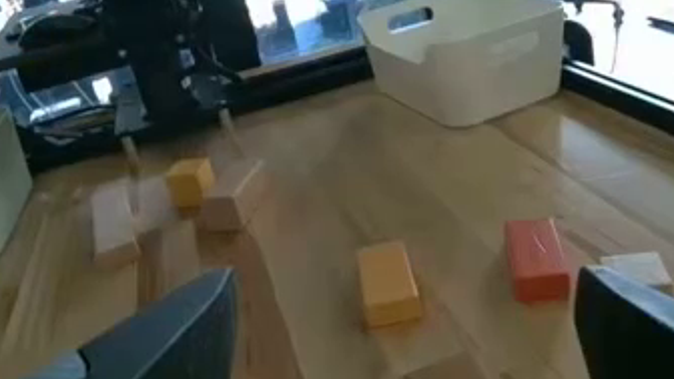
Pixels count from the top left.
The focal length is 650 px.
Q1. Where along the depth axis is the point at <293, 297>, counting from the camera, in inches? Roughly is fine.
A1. About 16 in.

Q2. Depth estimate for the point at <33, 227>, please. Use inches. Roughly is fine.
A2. It's 22 in away.

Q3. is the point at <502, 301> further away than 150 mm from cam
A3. yep

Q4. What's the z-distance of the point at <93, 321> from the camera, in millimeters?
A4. 418 mm.

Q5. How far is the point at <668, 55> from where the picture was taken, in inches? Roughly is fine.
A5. The camera is 120 in from the point at <668, 55>.

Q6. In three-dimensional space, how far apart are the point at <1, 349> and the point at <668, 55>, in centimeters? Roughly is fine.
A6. I'd say 327 cm.

